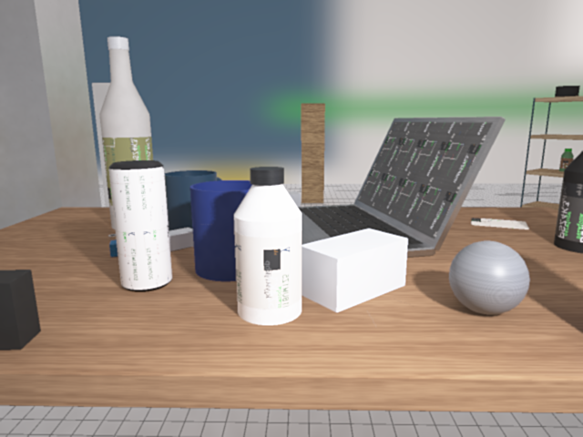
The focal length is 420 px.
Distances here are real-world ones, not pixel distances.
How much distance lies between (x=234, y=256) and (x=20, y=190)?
6.117 ft

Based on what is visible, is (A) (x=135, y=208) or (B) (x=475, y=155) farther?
(B) (x=475, y=155)

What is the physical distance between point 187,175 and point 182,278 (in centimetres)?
25.9

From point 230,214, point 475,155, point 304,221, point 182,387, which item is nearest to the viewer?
point 182,387

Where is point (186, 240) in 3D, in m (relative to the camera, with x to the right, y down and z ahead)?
(-0.147, 0.031, 0.584)

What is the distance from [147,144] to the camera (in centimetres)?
67.9

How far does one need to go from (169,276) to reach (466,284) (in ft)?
0.984

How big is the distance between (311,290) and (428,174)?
1.018ft

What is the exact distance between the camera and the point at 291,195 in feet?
2.661

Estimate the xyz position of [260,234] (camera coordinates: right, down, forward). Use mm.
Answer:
(-25, 13, 348)

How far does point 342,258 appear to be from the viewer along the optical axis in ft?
1.252

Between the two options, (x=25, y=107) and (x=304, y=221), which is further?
(x=25, y=107)

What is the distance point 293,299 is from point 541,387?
0.196 m

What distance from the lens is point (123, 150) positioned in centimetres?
65.6

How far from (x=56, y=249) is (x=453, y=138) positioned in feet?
1.913

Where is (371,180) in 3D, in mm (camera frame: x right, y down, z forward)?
(152, -72, 795)

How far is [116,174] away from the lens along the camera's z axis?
0.408 meters

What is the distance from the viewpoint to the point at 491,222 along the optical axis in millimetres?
719

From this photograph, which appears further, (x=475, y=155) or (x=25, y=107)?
(x=25, y=107)

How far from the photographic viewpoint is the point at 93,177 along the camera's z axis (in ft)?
7.205

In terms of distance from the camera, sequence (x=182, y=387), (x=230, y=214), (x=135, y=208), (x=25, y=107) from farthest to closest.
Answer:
1. (x=25, y=107)
2. (x=230, y=214)
3. (x=135, y=208)
4. (x=182, y=387)

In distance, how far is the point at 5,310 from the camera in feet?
1.051

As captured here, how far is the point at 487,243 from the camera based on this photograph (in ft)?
1.225
